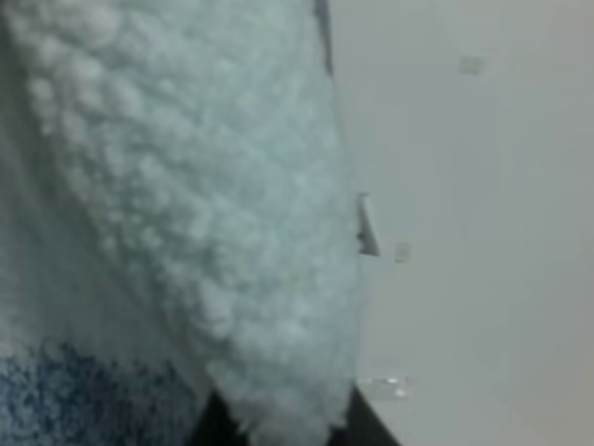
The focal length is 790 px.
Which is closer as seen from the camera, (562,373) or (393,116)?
(393,116)

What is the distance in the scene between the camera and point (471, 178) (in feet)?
0.917

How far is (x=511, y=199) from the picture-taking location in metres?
0.288

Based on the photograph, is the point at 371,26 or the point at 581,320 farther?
the point at 581,320

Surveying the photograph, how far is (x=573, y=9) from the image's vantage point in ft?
0.918

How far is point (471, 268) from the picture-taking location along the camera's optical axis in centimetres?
28.9

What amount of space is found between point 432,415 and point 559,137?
111 mm

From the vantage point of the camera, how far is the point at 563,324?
311 millimetres

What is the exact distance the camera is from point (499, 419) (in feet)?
1.016

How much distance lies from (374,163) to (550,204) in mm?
75

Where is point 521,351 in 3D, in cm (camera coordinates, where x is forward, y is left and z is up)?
(30.6, -8.4, -4.8)

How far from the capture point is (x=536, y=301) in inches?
11.94

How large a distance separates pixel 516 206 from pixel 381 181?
0.056m

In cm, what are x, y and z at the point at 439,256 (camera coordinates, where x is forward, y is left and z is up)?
(28.2, -5.0, -1.2)

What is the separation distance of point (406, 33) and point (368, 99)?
2.4cm

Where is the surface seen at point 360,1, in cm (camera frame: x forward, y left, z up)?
(24.9, -2.0, 6.9)

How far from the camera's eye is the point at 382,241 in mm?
272

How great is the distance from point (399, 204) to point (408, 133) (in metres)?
0.024

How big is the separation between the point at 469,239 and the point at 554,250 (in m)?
0.038

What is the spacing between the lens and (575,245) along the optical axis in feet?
0.998
